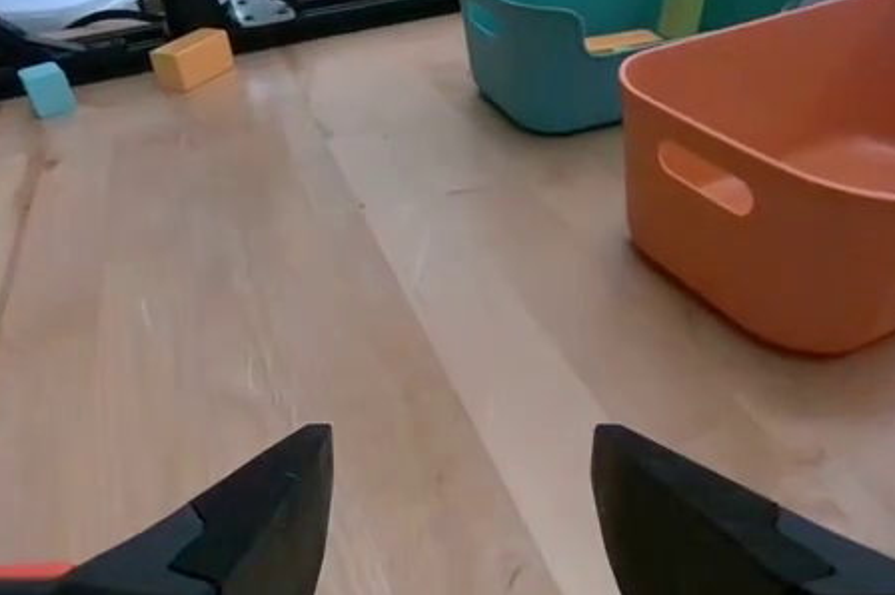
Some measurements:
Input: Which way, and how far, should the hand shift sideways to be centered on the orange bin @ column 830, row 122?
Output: Maybe 22.1cm to the right.
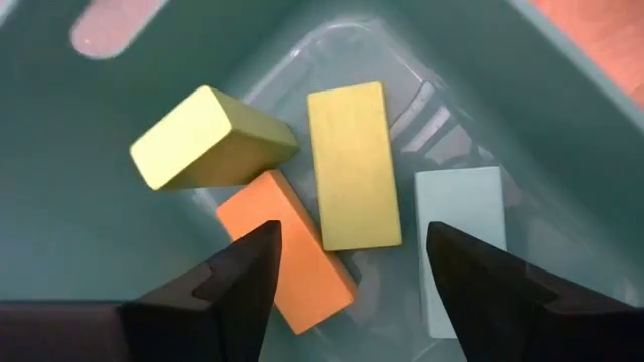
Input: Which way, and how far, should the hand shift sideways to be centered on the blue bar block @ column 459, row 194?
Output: Maybe 3.7cm to the right.
